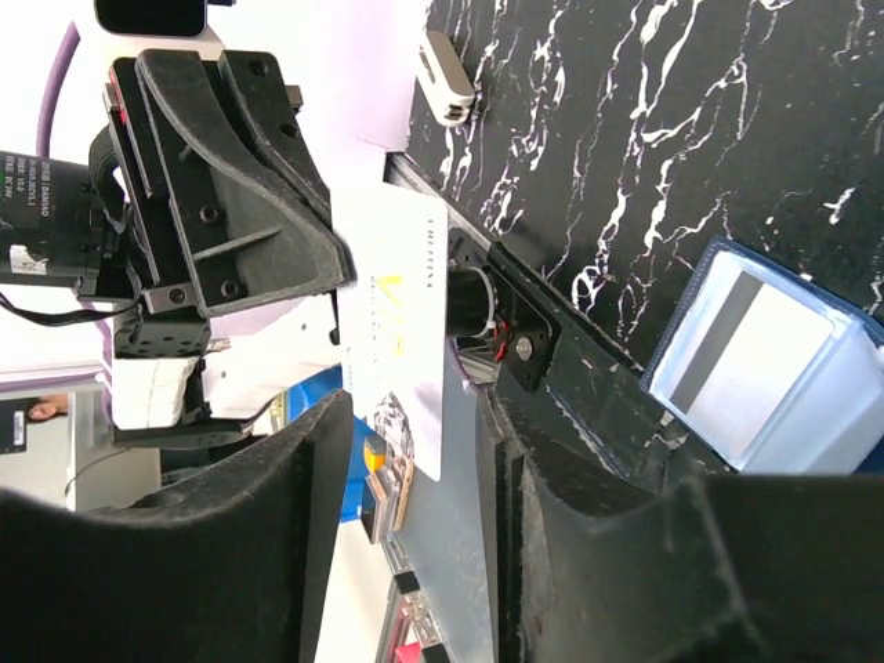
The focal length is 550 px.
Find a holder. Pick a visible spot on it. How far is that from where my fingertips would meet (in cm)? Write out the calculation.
Where the fingertips would meet: pixel (413, 398), depth ≈ 14.9 cm
Holder: pixel (753, 366), depth ≈ 26.4 cm
Forward = object depth - fingertip depth = 26.4 - 14.9 = 11.5 cm
Right of the fingertips ≈ 16.0 cm
Down from the fingertips ≈ -0.2 cm
Distance = √(forward² + right² + down²) = √(11.5² + 16.0² + (-0.2)²) = 19.7 cm
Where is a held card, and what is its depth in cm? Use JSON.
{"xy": [401, 332], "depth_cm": 15.6}
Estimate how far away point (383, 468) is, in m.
0.818
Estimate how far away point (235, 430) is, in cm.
55.2
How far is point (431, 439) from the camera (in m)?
0.159
